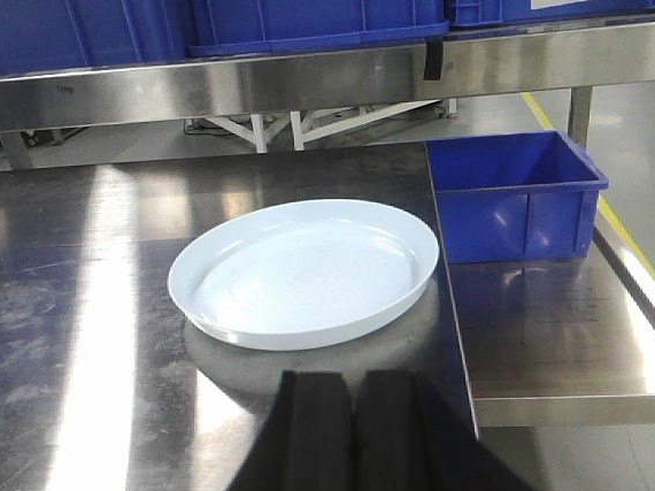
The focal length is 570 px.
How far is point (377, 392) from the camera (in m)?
0.10
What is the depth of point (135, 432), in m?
0.28
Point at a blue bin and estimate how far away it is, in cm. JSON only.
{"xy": [517, 194], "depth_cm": 110.5}
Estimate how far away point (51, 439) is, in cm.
28.4
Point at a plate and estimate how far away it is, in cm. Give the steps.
Position in the image: (302, 275)
Opposite edges: (170, 294), (437, 256)
Size in the image = √((437 − 170)² + (294 − 256)²) = 270 px
Real size ≈ 17.3 cm
Distance from the camera = focal length × real size ÷ size in the image = 570 × 17.3 ÷ 270 = 36.5 cm
